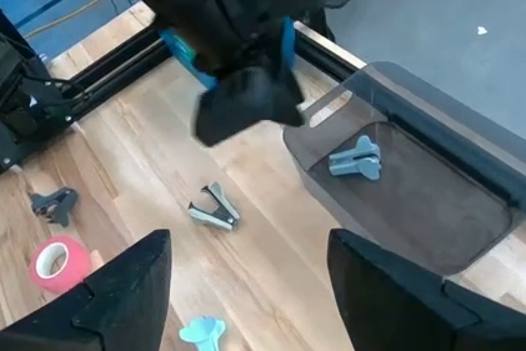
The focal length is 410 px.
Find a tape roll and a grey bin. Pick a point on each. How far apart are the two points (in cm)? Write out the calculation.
Tape roll: at (61, 249), depth: about 47.9 cm
Grey bin: at (469, 179), depth: about 39.9 cm
Difference across the image: about 44.0 cm
Depth difference = 47.9 - 39.9 = 8.0 cm
Total distance = sqrt(difference across the image^2 + depth difference^2) = sqrt(44.0^2 + 8.0^2) = 44.7 cm
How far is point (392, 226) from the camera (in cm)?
39.8
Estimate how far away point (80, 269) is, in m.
0.47
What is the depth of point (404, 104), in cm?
42.3
